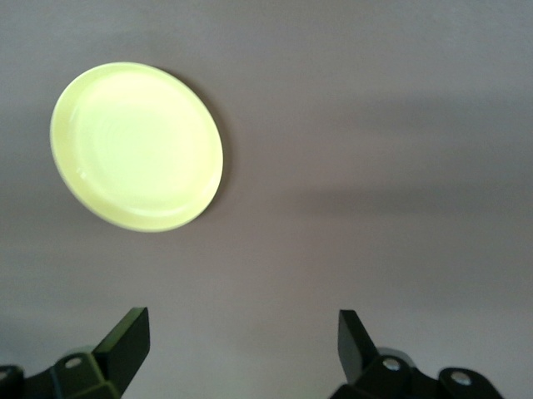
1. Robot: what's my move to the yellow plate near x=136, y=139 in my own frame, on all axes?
0.135 m left, 0.105 m up, 0.209 m forward
